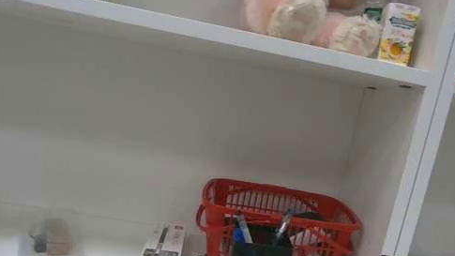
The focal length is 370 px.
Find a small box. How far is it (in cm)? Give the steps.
Position in the image: (163, 248)
Edge pixels: (144, 248), (182, 248)
Apparent size = 182 - 144 = 38 px
True size ~ 5.4 cm
Distance = focal length * true size / apparent size = 370 * 5.4 / 38 = 52.6 cm
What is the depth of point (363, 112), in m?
0.615
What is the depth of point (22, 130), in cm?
60.0
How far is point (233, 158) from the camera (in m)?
0.635
